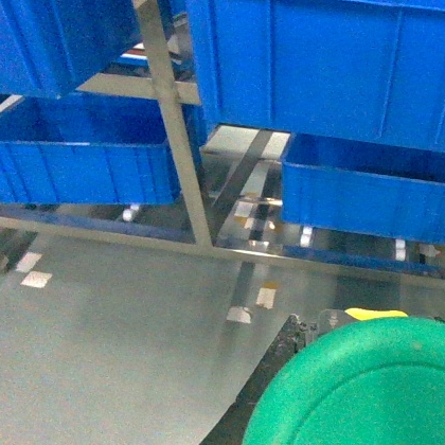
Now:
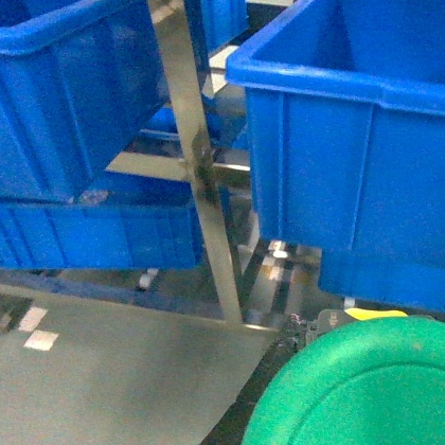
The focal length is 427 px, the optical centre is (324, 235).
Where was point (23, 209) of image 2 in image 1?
[19, 145]
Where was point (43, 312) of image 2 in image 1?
[38, 256]
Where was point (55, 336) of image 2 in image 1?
[49, 276]
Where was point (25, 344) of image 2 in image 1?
[22, 283]
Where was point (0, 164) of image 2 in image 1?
[2, 62]
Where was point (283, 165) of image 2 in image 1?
[212, 49]
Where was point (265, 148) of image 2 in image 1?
[199, 36]
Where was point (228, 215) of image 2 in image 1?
[192, 134]
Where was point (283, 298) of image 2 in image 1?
hidden
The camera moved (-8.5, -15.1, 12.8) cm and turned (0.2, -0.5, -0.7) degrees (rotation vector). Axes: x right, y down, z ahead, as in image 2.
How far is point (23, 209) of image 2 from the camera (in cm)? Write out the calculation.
Match in image 1: (19, 145)
Lens distortion: small
Without the rotation = (19, 145) rotated by (-0.2, 0.5, 0.7) degrees = (26, 143)
Parallax in y = 143 - 209 = -66 px
Pixels from centre = 143 - 235 = -92 px
Depth = (focal length * move down - pixels from centre * move ahead) / parallax = (427 * (-15.1) - (-92) * 12.8) / (-66) = (-6447.7 - (-1177.6)) / (-66) = -5270.1 / (-66) = 79.9 cm
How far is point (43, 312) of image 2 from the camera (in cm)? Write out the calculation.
Match in image 1: (38, 256)
Lens distortion: small
Without the rotation = (38, 256) rotated by (-0.2, 0.5, 0.7) degrees = (43, 254)
Parallax in y = 254 - 312 = -58 px
Pixels from centre = 254 - 235 = 19 px
Depth = (focal length * move down - pixels from centre * move ahead) / parallax = (427 * (-15.1) - 19 * 12.8) / (-58) = (-6447.7 - 243.2) / (-58) = -6690.9 / (-58) = 115.4 cm
